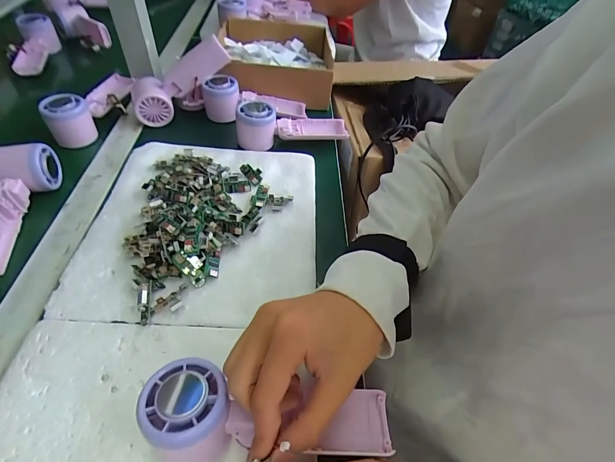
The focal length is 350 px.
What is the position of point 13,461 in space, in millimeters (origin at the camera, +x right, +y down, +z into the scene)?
(-203, 159, 238)

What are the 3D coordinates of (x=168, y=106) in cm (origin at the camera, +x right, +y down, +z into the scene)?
(-20.5, -18.3, 50.9)

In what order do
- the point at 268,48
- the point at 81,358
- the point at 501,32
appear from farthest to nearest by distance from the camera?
the point at 501,32, the point at 268,48, the point at 81,358

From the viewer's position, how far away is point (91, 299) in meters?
0.32

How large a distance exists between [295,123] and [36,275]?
0.37 metres

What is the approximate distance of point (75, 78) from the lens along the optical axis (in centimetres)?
69.9

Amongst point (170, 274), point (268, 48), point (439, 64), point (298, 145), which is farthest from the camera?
point (439, 64)

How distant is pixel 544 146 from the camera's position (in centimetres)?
19.6

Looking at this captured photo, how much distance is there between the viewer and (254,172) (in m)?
0.45

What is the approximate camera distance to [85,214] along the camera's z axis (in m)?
0.40

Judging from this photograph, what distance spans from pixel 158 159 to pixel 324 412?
381 mm

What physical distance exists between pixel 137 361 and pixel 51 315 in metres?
0.10

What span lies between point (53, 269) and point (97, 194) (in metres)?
0.11

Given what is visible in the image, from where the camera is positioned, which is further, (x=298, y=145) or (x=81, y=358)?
(x=298, y=145)

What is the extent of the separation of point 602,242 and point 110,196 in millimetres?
459

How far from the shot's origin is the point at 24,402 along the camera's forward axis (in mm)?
262

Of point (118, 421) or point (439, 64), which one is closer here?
point (118, 421)

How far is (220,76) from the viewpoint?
1.751 feet

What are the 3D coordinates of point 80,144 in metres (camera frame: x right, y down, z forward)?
(-0.320, -0.123, 0.487)

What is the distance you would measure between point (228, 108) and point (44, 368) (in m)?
0.41

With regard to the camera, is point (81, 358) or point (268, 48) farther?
point (268, 48)

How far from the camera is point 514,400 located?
0.20 meters

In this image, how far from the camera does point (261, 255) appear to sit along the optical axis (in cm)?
37.5
